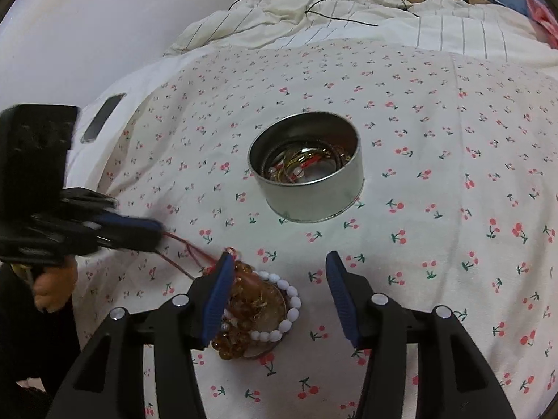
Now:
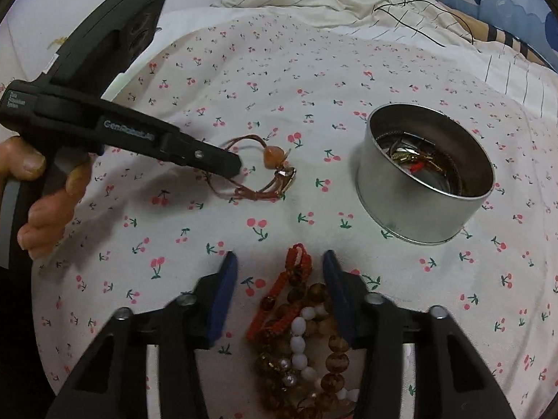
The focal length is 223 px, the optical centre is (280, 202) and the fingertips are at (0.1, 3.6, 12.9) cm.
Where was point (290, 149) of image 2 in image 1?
[222, 176]
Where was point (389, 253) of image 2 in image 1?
[282, 234]
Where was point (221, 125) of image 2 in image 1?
[184, 168]
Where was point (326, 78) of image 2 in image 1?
[251, 106]
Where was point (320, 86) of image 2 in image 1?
[245, 116]
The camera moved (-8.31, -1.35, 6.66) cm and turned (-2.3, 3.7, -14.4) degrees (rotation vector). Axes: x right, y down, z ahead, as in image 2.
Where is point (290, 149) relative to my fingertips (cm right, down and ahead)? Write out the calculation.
Match in image 1: (222, 176)
Lens distortion: small
Corrected for the turn = (222, 176) rotated by (2.3, -3.7, 14.4) degrees = (216, 151)
Disparity in x = 216 - 290 = -74 px
Pixels from centre = 216 - 280 = -64 px
Depth = (focal length * move right - pixels from centre * move ahead) / disparity = (223 * (-8.31) - (-64) * 6.66) / (-74) = (-1853.13 - (-426.24)) / (-74) = -1426.89 / (-74) = 19.3 cm
Right of the camera = (x - centre x) * depth / focal length = (290 - 280) * 19.3 / 223 = 0.9 cm
Down from the camera = (y - centre y) * depth / focal length = (149 - 202) * 19.3 / 223 = -4.6 cm
Offset = (right, down, depth) - fingertips = (0.9, -4.6, 19.3) - (0.1, 3.6, 12.9) = (0.8, -8.2, 6.4) cm
Between the fingers? no
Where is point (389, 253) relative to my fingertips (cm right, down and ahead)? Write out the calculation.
Match in image 1: (282, 234)
Lens distortion: too large to triangulate
Depth by eye: about 12.3 cm
Right of the camera: about 6.7 cm
Down from the camera: about 3.1 cm
Offset = (right, down, depth) - fingertips = (6.7, 3.1, 12.3) - (0.1, 3.6, 12.9) = (6.6, -0.5, -0.6) cm
Between the fingers? no
